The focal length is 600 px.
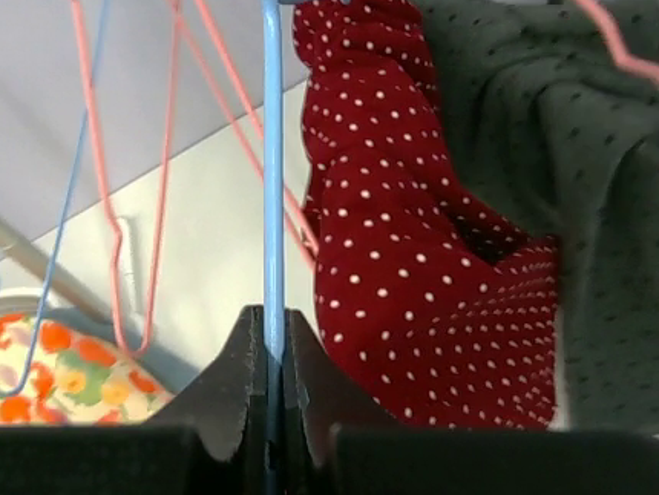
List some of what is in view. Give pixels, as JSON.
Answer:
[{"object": "dark green garment", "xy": [598, 177]}, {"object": "blue hanger", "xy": [270, 100]}]

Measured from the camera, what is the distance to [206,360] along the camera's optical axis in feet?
2.300

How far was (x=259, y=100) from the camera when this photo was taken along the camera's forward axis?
2.899 feet

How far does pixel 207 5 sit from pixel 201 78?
0.345 feet

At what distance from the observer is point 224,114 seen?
86.9 centimetres

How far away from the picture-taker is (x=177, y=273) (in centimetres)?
77.9

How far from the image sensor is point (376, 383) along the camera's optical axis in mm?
226

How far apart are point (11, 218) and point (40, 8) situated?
0.332m

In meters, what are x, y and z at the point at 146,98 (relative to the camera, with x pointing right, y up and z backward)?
(-0.248, 0.201, -0.793)

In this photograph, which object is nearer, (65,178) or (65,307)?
(65,307)

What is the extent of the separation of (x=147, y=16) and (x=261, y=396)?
72.0 centimetres

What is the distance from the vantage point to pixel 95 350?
2.002 feet

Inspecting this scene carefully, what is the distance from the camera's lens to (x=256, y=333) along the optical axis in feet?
0.399

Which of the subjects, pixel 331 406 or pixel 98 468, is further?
pixel 331 406

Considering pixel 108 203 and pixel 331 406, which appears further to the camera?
pixel 108 203

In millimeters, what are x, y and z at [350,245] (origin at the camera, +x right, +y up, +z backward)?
(8, 1, -245)

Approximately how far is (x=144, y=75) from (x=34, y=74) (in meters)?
0.135

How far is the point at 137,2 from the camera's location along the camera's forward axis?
0.690 metres
